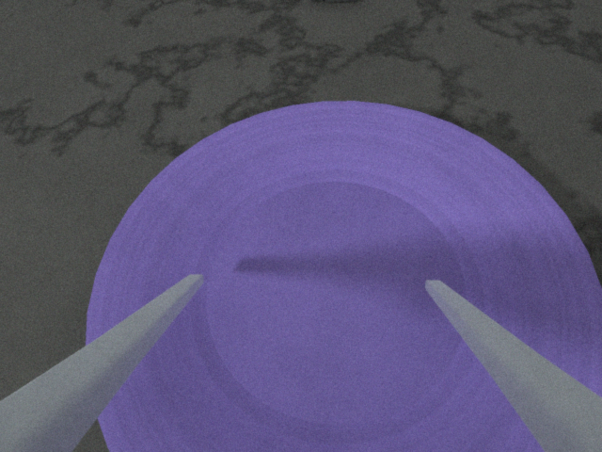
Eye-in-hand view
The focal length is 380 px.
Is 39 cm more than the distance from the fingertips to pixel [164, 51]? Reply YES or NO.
YES
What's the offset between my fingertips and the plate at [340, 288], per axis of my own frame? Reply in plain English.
In the end effector's own frame, reaching the plate at [340, 288] takes a move of 1.2 cm right, 0.6 cm down and 1.0 cm forward.
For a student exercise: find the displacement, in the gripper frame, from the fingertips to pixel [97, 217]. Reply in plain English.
Measured from the fingertips in the gripper frame, pixel [97, 217] lies 11.9 cm left, 1.8 cm up and 4.9 cm forward.
